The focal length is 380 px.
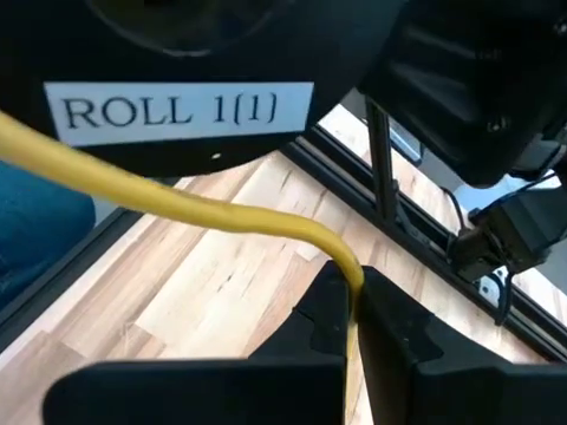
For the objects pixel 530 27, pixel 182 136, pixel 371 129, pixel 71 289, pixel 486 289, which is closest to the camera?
pixel 182 136

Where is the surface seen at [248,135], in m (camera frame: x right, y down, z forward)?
(-0.006, -0.013, 0.065)

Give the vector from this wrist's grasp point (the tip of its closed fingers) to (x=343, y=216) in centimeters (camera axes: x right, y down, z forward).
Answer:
(5.7, -1.4, 37.9)

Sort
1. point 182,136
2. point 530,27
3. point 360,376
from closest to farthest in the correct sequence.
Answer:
point 182,136 < point 530,27 < point 360,376

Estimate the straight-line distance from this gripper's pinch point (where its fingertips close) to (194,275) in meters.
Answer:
0.265

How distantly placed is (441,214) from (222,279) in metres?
0.400

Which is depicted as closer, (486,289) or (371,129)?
(371,129)

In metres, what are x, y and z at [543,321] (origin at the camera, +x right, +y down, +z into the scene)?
(0.405, 0.170, 0.559)

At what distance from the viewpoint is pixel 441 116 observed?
3.76 inches

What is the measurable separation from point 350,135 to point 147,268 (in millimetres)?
378

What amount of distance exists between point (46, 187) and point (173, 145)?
45.1cm

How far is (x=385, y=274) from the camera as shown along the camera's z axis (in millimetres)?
470

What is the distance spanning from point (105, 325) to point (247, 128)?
0.930 ft

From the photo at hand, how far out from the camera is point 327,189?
1.633 feet

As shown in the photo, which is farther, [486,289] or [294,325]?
[486,289]

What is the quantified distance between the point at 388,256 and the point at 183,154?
0.457 meters

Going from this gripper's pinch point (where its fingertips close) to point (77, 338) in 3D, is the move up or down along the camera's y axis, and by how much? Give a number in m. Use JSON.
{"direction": "down", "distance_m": 0.071}

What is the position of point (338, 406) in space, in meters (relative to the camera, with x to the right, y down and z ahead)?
(0.005, 0.019, 0.036)

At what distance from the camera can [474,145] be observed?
9.8 centimetres

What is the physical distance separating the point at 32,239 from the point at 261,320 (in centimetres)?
26.9

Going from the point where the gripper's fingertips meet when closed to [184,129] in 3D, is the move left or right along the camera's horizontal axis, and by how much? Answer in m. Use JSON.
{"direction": "left", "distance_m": 0.035}

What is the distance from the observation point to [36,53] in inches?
1.87

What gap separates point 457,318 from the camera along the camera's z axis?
492mm

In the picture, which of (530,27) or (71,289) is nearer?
(530,27)

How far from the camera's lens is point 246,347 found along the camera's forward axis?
0.338 meters

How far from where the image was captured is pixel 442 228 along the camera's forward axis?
53.8cm

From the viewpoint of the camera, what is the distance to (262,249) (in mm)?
401
